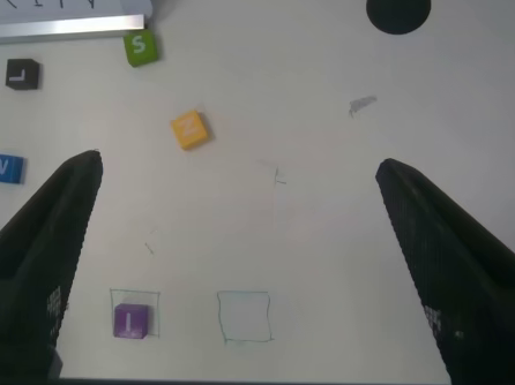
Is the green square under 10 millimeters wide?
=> No
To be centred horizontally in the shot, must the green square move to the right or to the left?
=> Right
